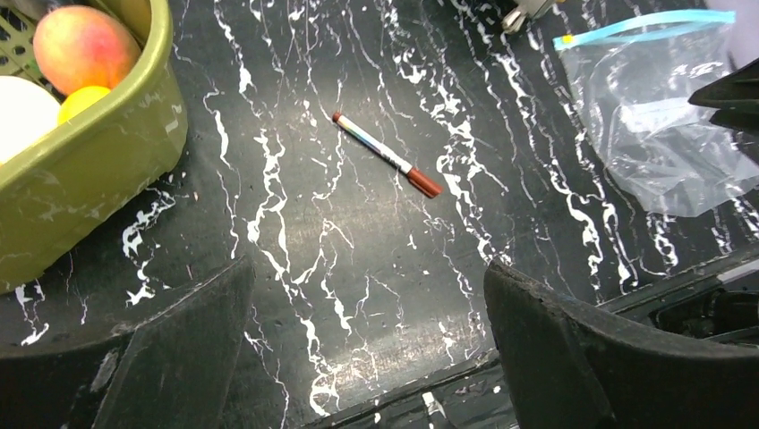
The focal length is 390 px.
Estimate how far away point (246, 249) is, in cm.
36.7
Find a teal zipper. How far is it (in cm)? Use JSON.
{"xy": [696, 20], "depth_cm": 54.6}
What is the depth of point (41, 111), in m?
0.294
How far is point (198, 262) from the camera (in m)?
0.355
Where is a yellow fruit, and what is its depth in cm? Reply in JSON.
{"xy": [74, 100], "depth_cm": 27.6}
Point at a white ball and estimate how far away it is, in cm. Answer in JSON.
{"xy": [29, 107], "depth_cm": 29.1}
